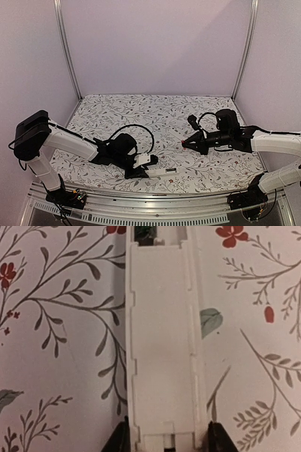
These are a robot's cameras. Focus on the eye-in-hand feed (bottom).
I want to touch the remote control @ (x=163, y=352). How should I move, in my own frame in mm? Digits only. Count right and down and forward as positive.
[-2, -31, 14]

